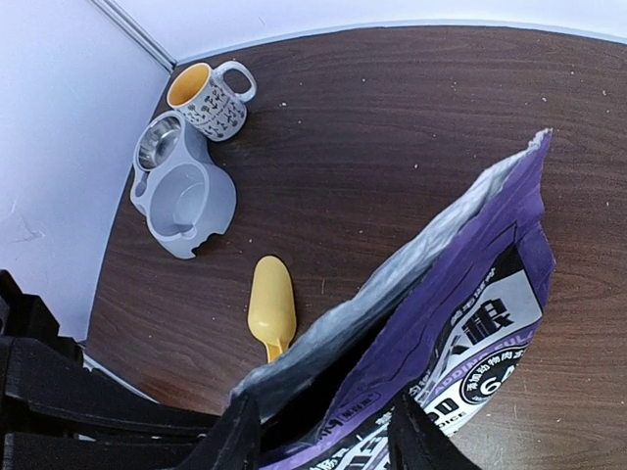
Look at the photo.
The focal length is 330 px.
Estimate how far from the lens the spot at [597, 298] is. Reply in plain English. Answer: Looks like 28.8 cm.
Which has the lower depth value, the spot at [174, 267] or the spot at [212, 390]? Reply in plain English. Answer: The spot at [212, 390].
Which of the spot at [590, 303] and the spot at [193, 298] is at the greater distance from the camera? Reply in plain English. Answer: The farther one is the spot at [193, 298].
